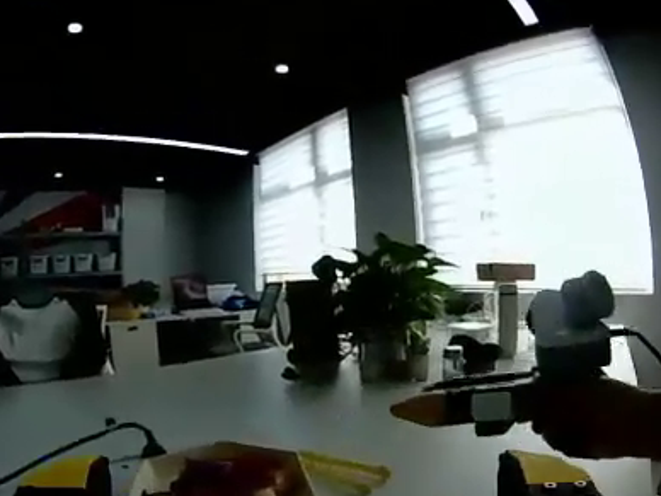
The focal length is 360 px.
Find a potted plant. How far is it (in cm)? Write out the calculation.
Position in the image: (389, 292)
Edges: (342, 332), (446, 284)
Span in the image = √((446 − 342)² + (332 − 284)²) = 115 px
Real span ≈ 30.1 cm
Distance = focal length × real span ÷ span in the image = 360 × 30.1 ÷ 115 = 94.2 cm
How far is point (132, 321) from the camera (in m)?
2.55
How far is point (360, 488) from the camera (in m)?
0.38
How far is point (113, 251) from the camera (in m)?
4.33
